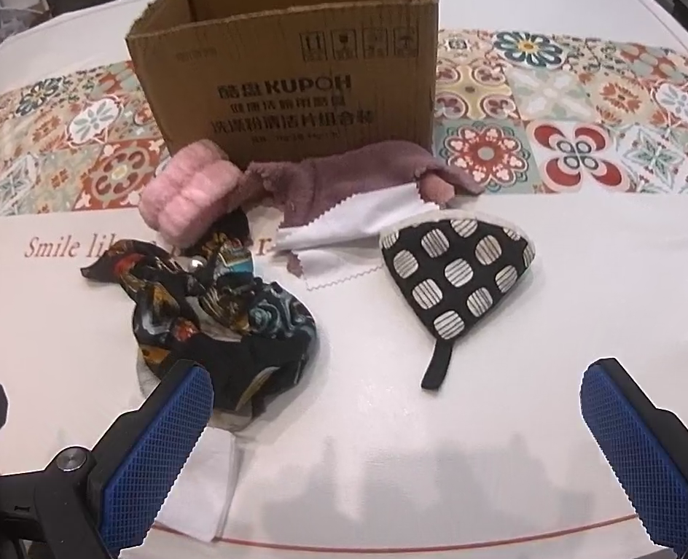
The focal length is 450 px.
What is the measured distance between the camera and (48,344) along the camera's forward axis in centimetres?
32.8

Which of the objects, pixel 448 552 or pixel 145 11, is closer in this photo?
pixel 448 552

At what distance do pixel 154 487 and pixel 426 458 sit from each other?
208 mm

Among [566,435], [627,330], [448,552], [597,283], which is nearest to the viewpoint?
[448,552]

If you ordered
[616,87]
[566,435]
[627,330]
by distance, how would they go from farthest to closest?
[616,87]
[627,330]
[566,435]

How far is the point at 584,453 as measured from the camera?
9.58 inches

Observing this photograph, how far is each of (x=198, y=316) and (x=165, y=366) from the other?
0.146ft

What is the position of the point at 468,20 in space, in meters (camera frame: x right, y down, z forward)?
(0.163, -0.349, 0.519)

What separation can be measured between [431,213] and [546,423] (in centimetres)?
15.9

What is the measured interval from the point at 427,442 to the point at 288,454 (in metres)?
0.087

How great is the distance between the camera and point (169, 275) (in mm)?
283

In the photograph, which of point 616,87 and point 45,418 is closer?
point 45,418

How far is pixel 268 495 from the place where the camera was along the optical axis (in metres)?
0.257

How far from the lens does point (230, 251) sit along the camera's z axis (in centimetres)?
30.0

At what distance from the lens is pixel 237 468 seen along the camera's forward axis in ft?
0.879

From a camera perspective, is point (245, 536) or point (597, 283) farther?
point (597, 283)

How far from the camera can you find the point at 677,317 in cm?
27.8

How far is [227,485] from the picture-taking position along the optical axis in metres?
0.256

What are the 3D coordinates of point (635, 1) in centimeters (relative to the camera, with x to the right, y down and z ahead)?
(50.4, -48.2, 55.4)

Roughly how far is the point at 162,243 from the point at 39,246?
0.523ft

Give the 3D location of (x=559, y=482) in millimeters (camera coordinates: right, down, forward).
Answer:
(129, 131, 237)

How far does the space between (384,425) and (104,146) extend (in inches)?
16.86

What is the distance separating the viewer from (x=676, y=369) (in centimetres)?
25.8
